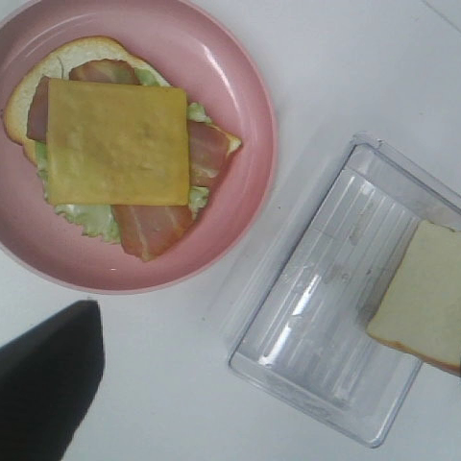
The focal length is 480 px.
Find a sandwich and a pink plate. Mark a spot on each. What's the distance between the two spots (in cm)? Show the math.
Sandwich: pixel (131, 157), depth ≈ 31.7 cm
Pink plate: pixel (171, 34), depth ≈ 34.9 cm
Difference across the image ≈ 9.5 cm
Depth difference = 34.9 - 31.7 = 3.2 cm
Straight-line distance = √(difference across the image² + depth difference²) = √(9.5² + 3.2²) = 10.0 cm
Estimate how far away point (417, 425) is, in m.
0.412
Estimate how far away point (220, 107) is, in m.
0.361
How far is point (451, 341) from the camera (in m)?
0.321
